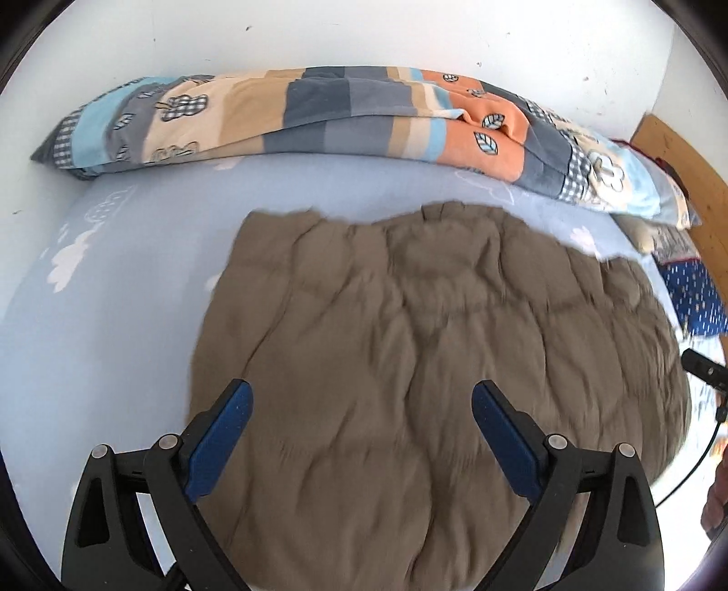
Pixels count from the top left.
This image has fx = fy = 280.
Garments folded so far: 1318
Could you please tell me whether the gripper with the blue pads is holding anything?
No, its fingers are open and it does not appear to be holding anything.

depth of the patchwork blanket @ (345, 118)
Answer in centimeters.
Close to 39.2 cm.

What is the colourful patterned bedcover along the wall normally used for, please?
Keeping warm in bed

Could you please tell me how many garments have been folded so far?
So far, 1318 garments have been folded.

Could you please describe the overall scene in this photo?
A brown quilted item lies spread out on a light blue-grey sheet with pale cloud-like shapes. Behind it, a colourful patterned bedcover is bunched up along a white wall. Two black gripper fingers with blue pads reach in from the bottom, and part of another gripper or device shows at the right edge.

